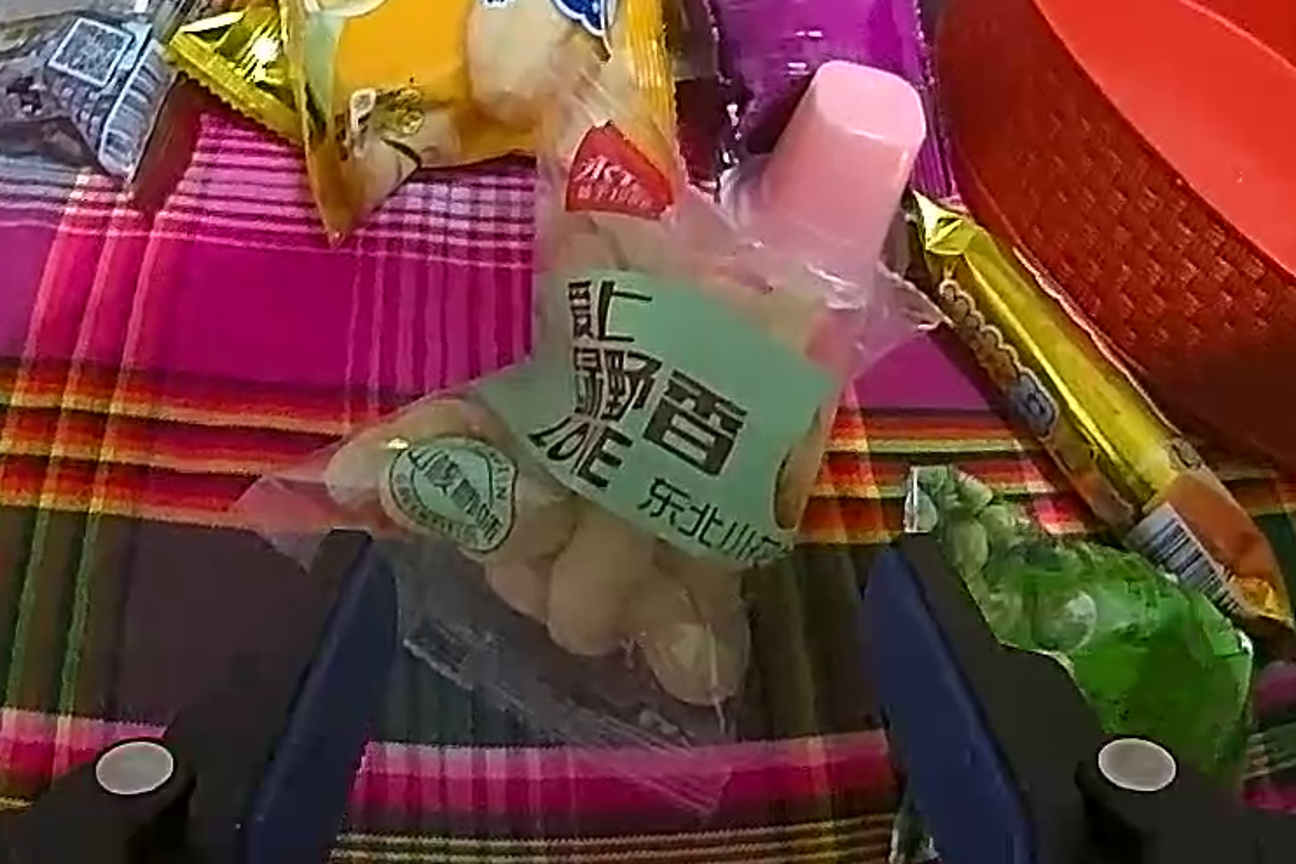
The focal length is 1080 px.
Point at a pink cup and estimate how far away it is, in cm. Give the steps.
Pixel: (847, 171)
Opposite edges: (781, 133), (901, 201)
Size in the image = sqrt((901 - 781)^2 + (201 - 133)^2) = 138 px
Physical size ≈ 2.9 cm
Distance from the camera = focal length * physical size / size in the image = 1080 * 2.9 / 138 = 22.7 cm
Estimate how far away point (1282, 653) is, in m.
0.197
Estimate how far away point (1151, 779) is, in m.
0.072
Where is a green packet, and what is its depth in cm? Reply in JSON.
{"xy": [1109, 634], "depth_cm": 14.9}
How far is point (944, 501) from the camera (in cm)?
16.6
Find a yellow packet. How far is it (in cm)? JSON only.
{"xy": [481, 14], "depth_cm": 20.4}
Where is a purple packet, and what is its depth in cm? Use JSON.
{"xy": [804, 23], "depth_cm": 23.9}
